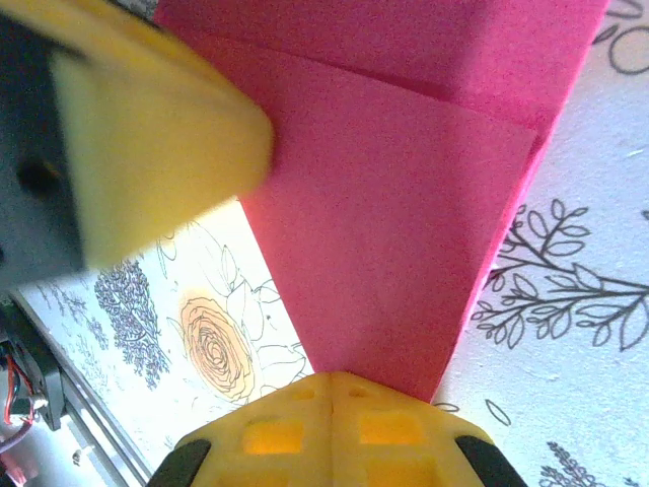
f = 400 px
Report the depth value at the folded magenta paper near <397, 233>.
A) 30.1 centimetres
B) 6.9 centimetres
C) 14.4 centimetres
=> B
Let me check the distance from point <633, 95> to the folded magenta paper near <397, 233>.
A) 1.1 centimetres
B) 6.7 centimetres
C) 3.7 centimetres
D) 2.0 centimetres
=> C
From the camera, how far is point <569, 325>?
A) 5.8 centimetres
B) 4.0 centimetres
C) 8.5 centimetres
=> A
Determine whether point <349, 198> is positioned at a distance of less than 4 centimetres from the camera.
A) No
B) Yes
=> A
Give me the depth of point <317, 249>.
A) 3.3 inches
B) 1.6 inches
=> A
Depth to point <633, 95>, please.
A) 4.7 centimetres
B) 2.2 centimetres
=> A
